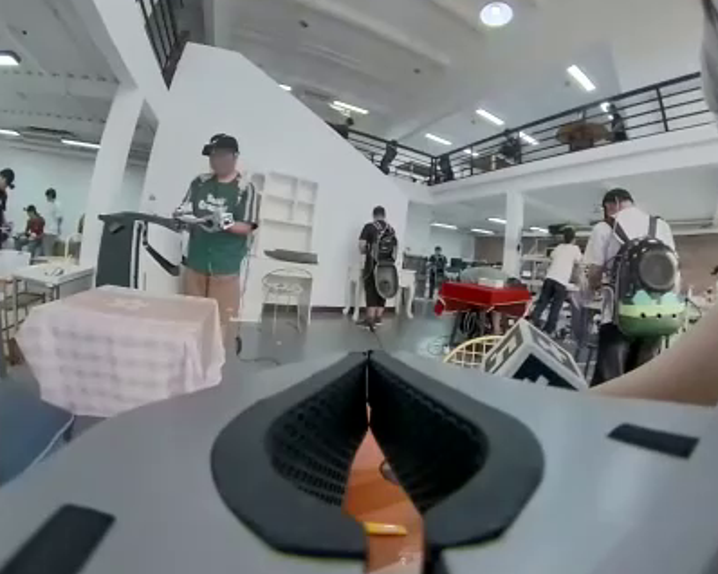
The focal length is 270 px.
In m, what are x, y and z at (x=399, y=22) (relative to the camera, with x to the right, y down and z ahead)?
(0.899, -5.795, 4.200)

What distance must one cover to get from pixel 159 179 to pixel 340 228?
265.0 centimetres

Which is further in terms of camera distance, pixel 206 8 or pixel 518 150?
pixel 518 150

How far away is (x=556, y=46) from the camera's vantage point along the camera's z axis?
3040 mm

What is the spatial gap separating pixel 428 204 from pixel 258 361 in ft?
17.817

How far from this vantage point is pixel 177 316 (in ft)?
3.305

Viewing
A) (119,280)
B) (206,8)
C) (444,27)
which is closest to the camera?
(119,280)

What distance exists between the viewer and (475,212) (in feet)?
19.992

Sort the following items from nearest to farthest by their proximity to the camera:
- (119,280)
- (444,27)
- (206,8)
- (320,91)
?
(119,280) → (206,8) → (444,27) → (320,91)

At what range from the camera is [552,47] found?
3110mm

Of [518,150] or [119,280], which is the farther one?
[518,150]

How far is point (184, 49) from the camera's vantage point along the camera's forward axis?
2.534 m

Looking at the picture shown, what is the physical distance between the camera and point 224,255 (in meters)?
1.952

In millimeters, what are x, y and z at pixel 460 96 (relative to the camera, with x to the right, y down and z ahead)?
(2478, -4460, 5191)

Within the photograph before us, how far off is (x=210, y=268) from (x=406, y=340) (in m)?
2.422

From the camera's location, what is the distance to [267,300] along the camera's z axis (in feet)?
11.412

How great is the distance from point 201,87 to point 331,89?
5015 millimetres

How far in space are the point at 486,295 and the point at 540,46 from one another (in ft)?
16.834

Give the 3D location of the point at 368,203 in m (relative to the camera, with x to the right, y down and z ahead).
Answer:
(0.163, -1.390, 4.352)

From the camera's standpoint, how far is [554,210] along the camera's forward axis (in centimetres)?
500.6

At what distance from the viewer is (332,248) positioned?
13.591 ft

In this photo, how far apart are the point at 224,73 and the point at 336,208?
265.7cm

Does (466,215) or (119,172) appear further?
(466,215)
